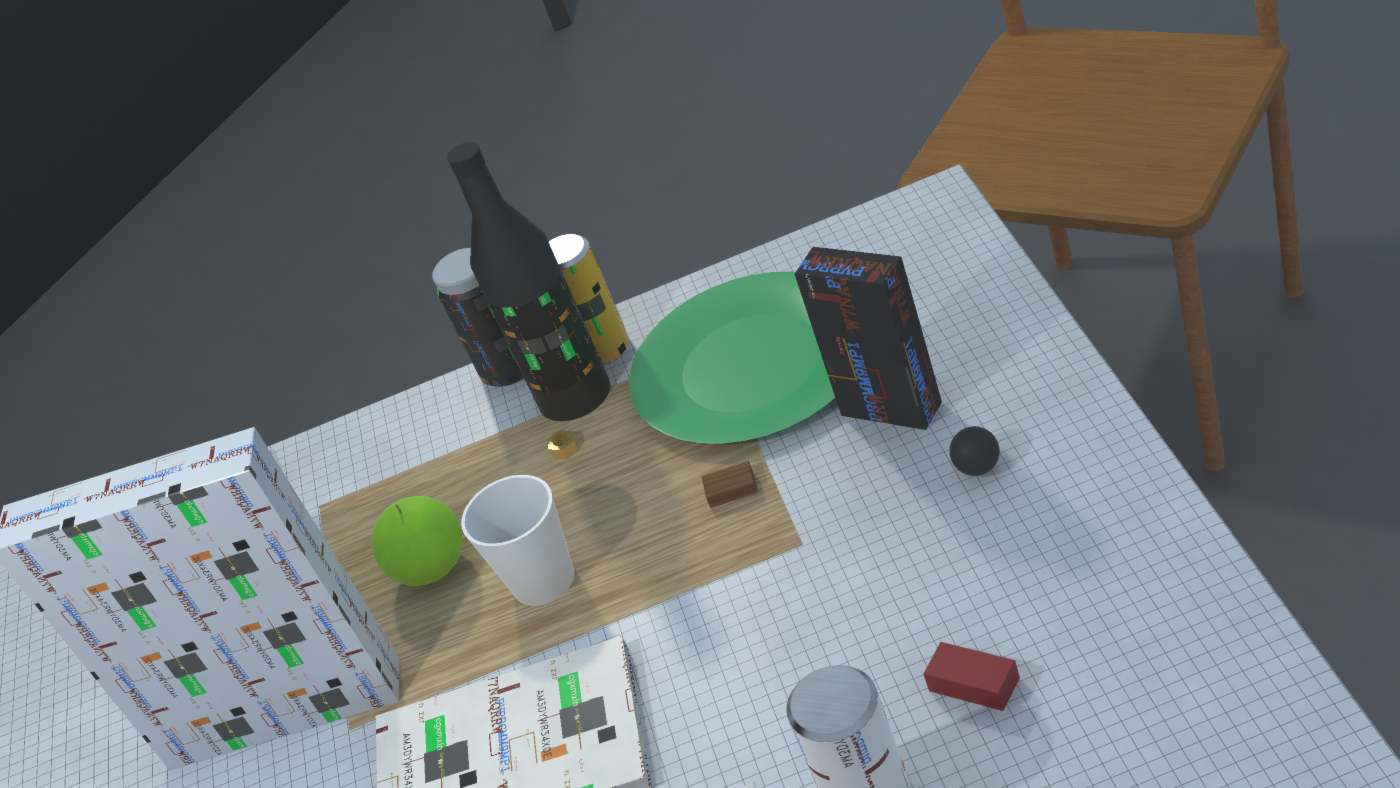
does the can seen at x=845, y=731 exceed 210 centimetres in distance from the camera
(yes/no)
No
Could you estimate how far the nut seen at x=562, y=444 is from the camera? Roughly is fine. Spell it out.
One hundred seventy-four centimetres
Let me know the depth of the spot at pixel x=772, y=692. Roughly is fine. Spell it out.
One hundred forty-five centimetres
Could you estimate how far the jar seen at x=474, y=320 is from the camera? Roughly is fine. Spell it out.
One hundred seventy-seven centimetres
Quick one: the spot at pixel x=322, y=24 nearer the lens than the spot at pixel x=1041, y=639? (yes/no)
No
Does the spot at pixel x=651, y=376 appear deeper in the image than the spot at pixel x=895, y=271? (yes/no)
Yes
